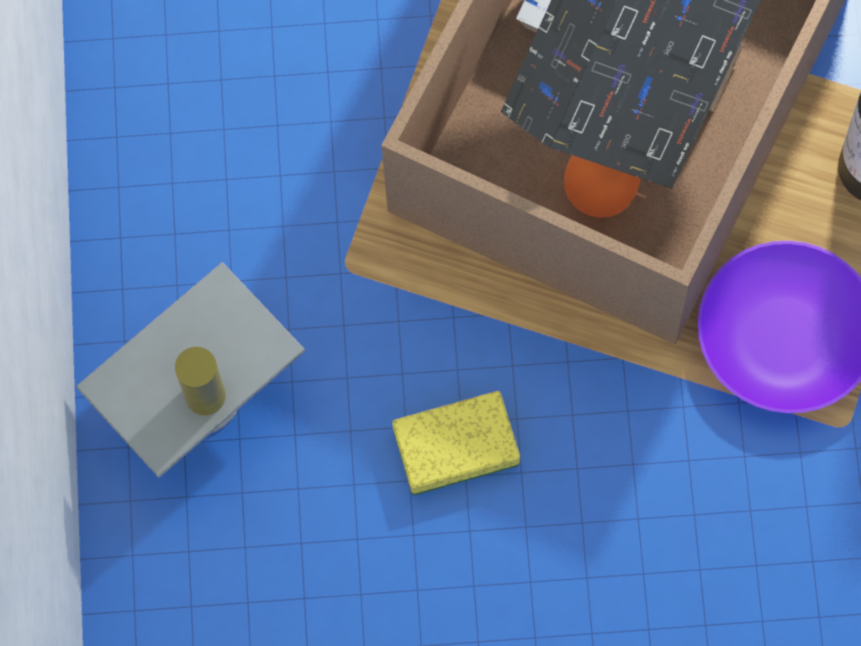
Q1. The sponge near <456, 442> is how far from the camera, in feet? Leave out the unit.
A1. 8.4

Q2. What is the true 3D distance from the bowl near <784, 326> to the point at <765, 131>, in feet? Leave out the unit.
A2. 0.7

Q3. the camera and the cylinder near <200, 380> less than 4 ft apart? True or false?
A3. False.

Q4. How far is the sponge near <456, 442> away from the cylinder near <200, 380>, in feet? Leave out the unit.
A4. 0.9

